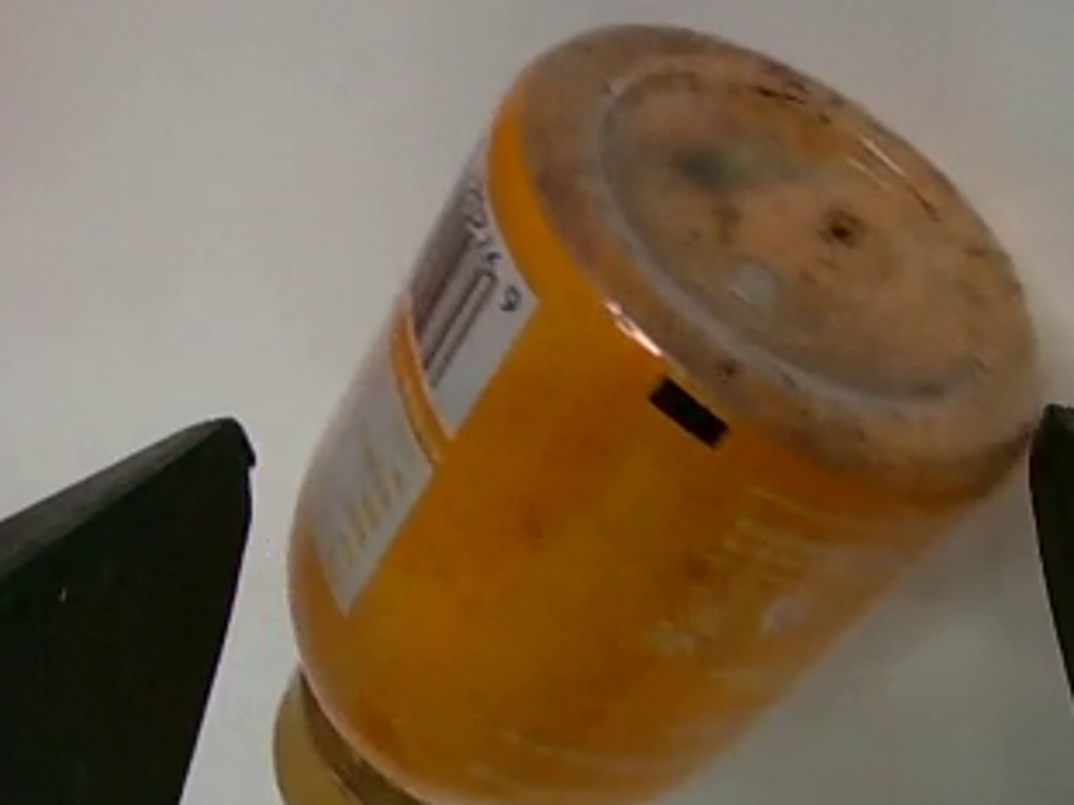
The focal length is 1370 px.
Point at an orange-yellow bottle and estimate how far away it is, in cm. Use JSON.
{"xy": [699, 364], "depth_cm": 11.9}
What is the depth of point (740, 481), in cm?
12.1
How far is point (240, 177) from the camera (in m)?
0.237
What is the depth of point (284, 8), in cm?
23.1
